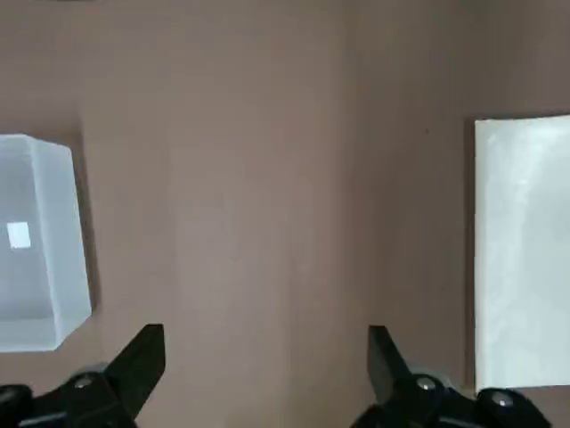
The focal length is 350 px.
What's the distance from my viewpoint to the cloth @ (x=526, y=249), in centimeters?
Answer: 57.9 cm
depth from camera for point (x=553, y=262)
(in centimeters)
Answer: 58.1 cm
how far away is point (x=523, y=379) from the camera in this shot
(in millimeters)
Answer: 607 mm
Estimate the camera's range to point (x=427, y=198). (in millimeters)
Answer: 576 mm
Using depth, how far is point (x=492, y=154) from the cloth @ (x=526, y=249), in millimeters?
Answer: 172 mm
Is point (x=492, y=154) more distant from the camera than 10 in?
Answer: yes
